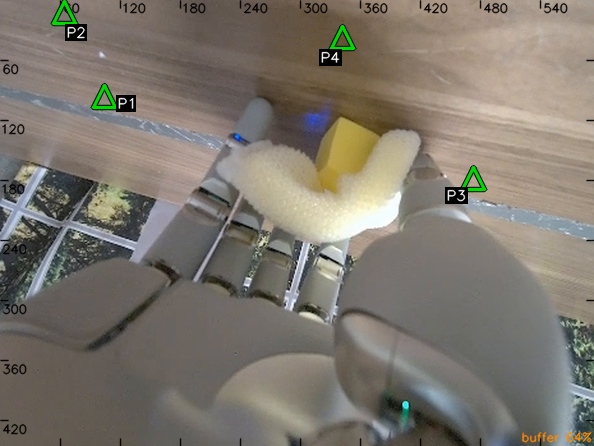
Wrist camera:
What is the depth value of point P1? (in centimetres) ~19.5 centimeters
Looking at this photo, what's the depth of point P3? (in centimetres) ~15.0 centimeters
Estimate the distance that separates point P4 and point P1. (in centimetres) ~17.5 centimeters
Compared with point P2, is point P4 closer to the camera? Yes
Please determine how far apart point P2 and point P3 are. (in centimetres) ~20.9 centimeters
